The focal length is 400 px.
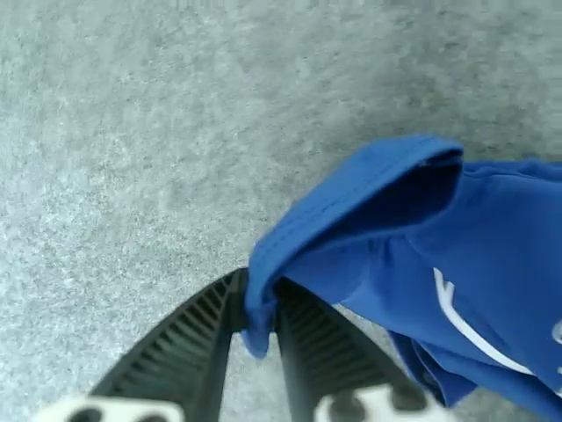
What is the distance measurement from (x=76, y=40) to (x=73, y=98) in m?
0.039

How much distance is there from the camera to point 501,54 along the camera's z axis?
221mm

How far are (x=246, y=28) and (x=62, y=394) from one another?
271mm

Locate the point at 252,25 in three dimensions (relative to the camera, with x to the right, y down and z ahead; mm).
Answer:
(-16, -114, 244)

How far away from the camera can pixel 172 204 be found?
0.835 feet

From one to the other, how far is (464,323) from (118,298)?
0.207 meters

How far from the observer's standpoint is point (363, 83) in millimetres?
234

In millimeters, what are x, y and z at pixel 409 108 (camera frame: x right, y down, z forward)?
(75, -60, 230)

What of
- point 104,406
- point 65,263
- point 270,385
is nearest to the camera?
point 104,406

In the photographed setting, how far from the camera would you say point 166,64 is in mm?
254

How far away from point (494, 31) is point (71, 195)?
0.278 meters

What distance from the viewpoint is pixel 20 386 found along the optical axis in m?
0.277

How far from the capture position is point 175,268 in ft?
0.840

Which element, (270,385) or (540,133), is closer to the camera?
(540,133)

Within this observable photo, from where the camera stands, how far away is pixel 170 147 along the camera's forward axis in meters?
0.254

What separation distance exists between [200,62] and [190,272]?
13.2 cm

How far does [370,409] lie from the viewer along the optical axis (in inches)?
2.90

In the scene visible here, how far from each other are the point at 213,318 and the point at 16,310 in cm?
24.1

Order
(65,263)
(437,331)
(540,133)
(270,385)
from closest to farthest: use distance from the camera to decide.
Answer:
(437,331) → (540,133) → (270,385) → (65,263)

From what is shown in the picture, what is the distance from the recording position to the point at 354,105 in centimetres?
23.5

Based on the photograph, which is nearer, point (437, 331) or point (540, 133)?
point (437, 331)

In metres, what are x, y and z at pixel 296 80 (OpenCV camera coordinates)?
(0.010, -0.079, 0.240)

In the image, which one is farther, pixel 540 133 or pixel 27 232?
pixel 27 232
